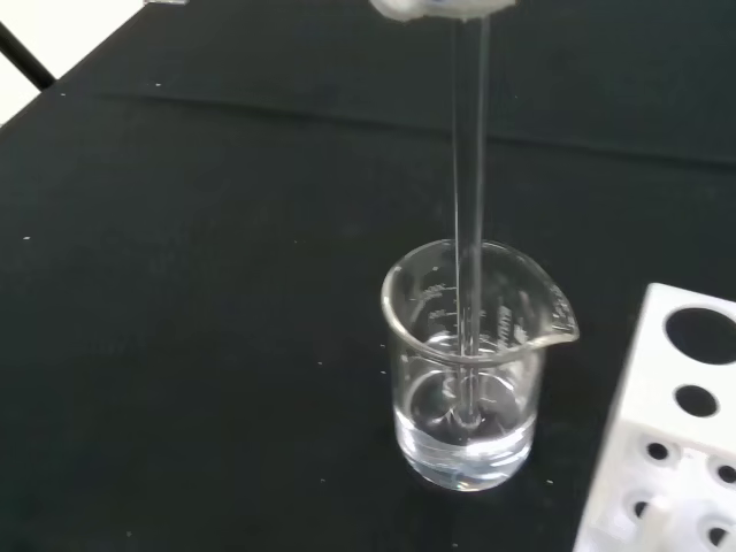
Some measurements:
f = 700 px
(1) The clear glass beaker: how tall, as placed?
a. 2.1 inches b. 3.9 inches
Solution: b
